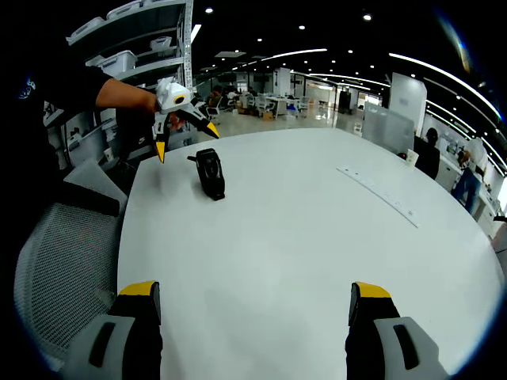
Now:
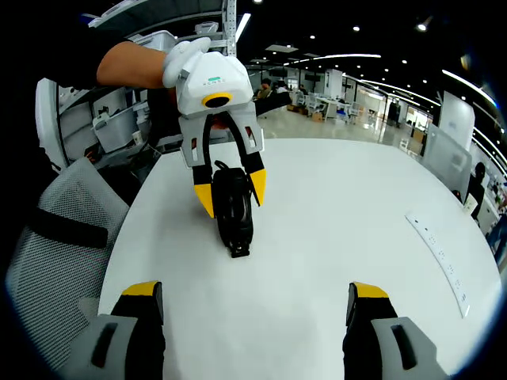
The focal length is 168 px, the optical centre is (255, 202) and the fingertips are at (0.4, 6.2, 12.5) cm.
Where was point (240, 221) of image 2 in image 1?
[216, 176]
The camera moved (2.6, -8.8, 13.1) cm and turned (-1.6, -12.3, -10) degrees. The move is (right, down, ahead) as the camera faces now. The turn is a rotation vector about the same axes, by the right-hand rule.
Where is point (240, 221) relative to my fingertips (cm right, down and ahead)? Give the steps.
Match in image 1: (216, 176)
Lens distortion: small
Corrected for the turn = (216, 176) rotated by (1.6, 12.3, 10) degrees = (258, 169)
Disparity in y = 169 − 221 = -52 px
Pixels from centre = 169 − 202 = -33 px
Depth = (focal length × move down − pixels from centre × move ahead) ÷ disparity = (168 × (-8.8) − (-33) × 13.1) ÷ (-52) = (-1478.4 − (-432.3)) ÷ (-52) = -1046.1 ÷ (-52) = 20.1 cm
Right of the camera = (x − centre x) × depth ÷ focal length = (240 − 255) × 20.1 ÷ 168 = -1.8 cm
Down from the camera = (y − centre y) × depth ÷ focal length = (221 − 202) × 20.1 ÷ 168 = 2.3 cm
Offset = (right, down, depth) − fingertips = (-1.8, 2.3, 20.1) − (0.4, 6.2, 12.5) = (-2.2, -3.9, 7.6) cm
Would closing now pinch that exact spot? no
